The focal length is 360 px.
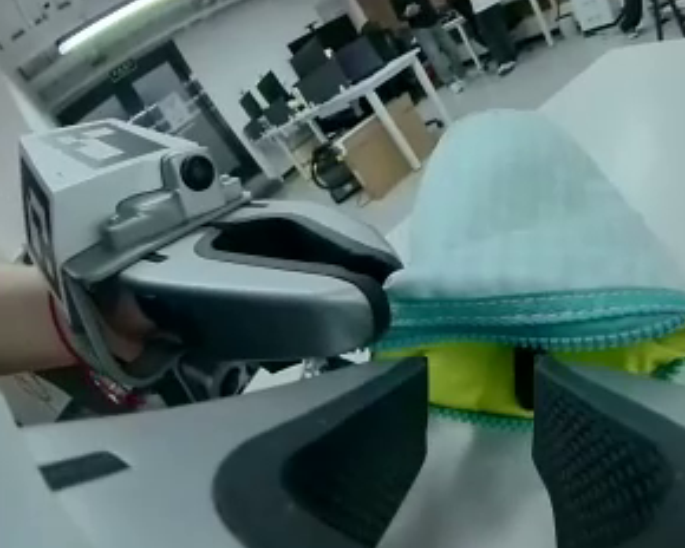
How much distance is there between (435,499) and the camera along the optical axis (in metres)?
0.145

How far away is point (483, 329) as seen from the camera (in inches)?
4.60

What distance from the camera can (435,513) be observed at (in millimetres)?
141

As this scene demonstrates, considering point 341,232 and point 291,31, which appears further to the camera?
point 291,31

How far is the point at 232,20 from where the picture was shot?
15.388 feet

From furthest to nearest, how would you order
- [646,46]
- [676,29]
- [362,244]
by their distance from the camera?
[676,29], [646,46], [362,244]

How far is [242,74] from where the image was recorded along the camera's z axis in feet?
16.374

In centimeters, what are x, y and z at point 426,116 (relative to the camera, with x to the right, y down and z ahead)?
(79.6, -160.8, 340.2)

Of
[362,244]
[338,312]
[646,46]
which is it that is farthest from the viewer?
[646,46]

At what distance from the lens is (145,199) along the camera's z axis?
0.559 ft

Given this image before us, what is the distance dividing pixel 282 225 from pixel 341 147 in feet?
7.801

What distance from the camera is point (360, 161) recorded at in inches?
97.74

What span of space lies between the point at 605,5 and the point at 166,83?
5.696 meters

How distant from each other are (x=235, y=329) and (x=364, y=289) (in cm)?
5.0

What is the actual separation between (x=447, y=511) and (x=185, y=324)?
0.123 meters

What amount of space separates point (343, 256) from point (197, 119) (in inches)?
227.04

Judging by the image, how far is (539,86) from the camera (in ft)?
7.710

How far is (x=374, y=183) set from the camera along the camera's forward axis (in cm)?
256.9

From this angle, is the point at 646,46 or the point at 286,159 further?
the point at 286,159

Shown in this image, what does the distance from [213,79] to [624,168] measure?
228.85 inches

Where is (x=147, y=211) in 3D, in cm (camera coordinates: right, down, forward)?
(-8.9, -2.4, 16.5)

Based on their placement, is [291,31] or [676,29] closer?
[676,29]

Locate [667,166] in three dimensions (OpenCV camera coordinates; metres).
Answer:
(0.204, -0.061, 0.158)
